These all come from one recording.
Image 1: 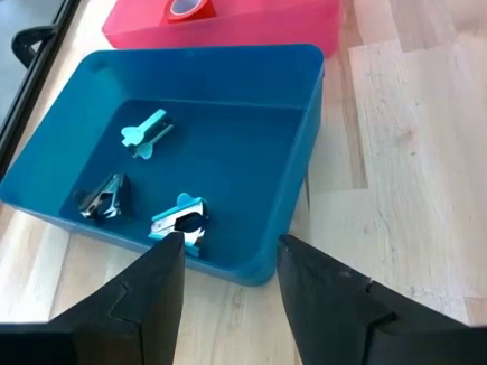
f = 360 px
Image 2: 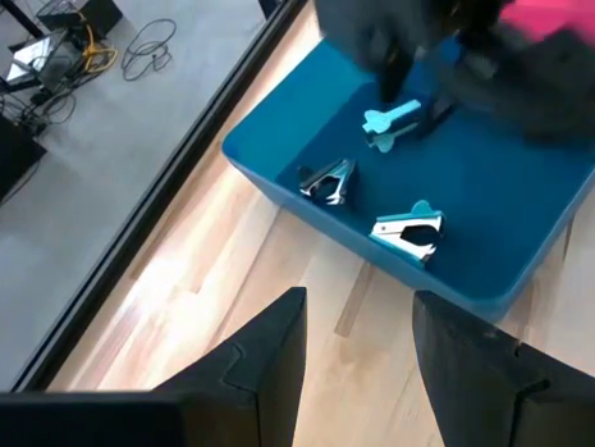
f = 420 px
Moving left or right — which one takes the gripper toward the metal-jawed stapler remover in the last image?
right
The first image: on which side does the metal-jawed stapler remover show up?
left
